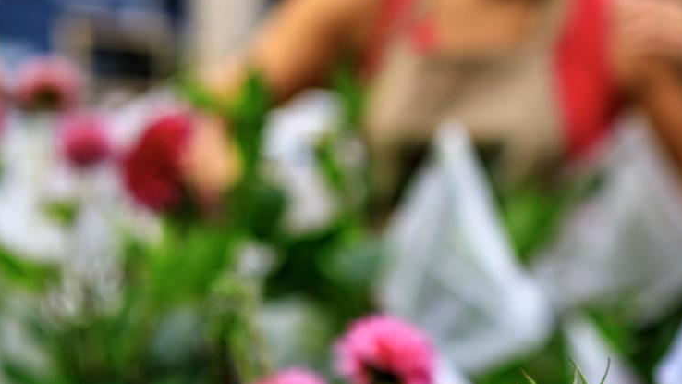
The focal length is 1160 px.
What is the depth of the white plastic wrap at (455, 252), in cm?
88.9
